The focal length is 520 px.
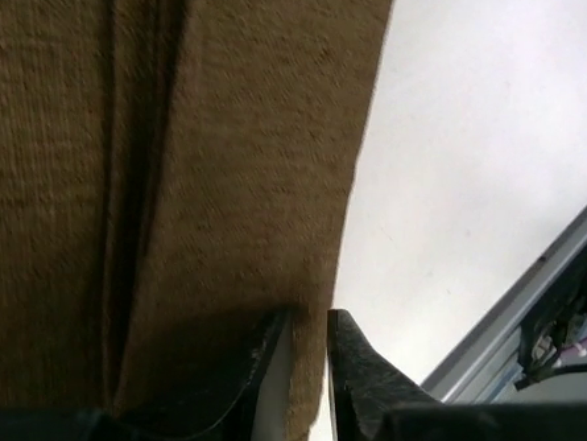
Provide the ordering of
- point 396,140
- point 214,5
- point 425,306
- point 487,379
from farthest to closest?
1. point 487,379
2. point 425,306
3. point 396,140
4. point 214,5

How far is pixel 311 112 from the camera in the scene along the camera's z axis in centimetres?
14.0

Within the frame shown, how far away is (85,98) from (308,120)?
0.06 metres

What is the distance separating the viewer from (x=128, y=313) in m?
0.13

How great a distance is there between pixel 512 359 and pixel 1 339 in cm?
34.6

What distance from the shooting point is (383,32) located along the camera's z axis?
0.15m

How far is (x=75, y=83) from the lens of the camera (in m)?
0.10

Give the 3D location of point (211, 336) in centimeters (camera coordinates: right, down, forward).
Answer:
(-2.3, 3.3, 14.5)

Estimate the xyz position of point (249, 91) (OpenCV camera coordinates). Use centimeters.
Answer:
(-1.0, -3.1, 12.7)

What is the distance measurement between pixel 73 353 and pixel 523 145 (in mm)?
221

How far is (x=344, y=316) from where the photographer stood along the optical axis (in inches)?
5.14

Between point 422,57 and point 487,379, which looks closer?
point 422,57

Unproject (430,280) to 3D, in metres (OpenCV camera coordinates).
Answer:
(0.065, 0.028, 0.238)

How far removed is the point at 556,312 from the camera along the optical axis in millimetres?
374

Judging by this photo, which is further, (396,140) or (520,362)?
(520,362)

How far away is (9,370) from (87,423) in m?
0.10

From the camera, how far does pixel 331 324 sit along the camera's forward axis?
0.407ft

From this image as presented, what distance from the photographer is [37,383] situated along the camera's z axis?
12.3 centimetres

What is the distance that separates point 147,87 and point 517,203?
0.22m

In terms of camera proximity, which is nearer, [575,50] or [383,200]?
[383,200]

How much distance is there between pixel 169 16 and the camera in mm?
111

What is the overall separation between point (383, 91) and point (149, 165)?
0.272ft

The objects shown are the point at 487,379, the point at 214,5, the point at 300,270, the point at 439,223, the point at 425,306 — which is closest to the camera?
the point at 214,5
